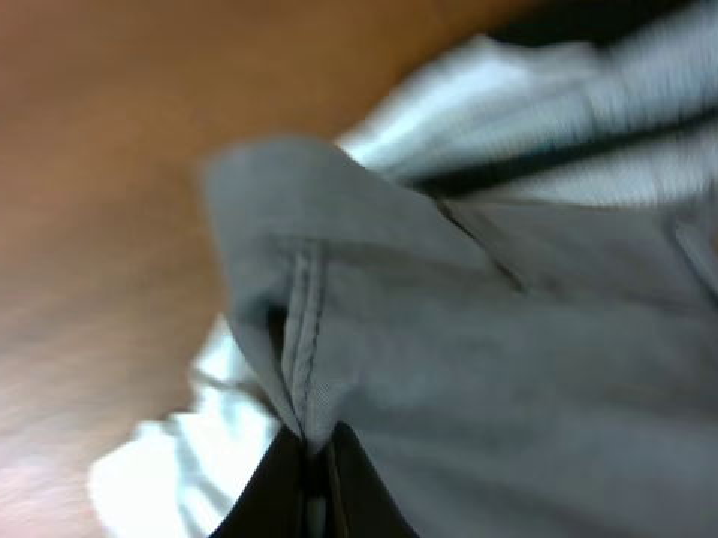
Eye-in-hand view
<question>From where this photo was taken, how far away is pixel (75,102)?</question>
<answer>27 cm</answer>
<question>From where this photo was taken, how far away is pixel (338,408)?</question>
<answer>21 cm</answer>
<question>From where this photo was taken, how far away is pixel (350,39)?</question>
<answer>27 cm</answer>
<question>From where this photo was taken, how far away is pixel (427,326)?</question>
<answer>24 cm</answer>
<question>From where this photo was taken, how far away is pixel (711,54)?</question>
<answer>27 cm</answer>
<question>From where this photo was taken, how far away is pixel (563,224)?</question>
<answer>28 cm</answer>
